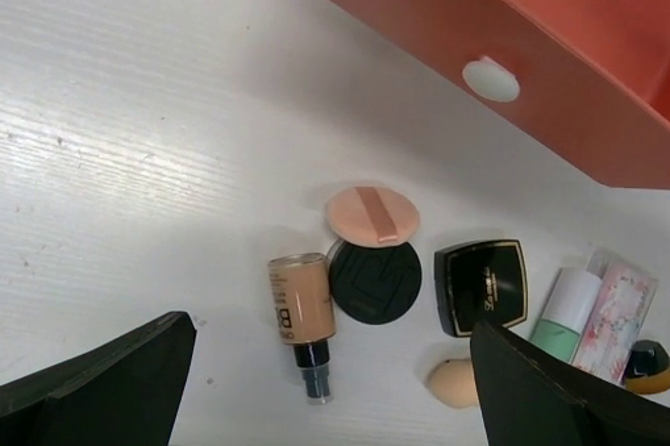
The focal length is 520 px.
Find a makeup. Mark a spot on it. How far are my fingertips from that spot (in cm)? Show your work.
Where the fingertips would meet: at (329, 327), depth ≈ 14.9 cm
Makeup: at (299, 276), depth ≈ 31.3 cm
Ahead = object depth - fingertip depth = 31.3 - 14.9 = 16.4 cm
Right of the fingertips ≈ -2.5 cm
Down from the fingertips ≈ -1.2 cm
Total distance = sqrt(ahead^2 + right^2 + down^2) = sqrt(16.4^2 + (-2.5)^2 + (-1.2)^2) = 16.6 cm
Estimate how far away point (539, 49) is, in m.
0.16
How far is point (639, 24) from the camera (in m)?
0.23
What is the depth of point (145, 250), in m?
0.31
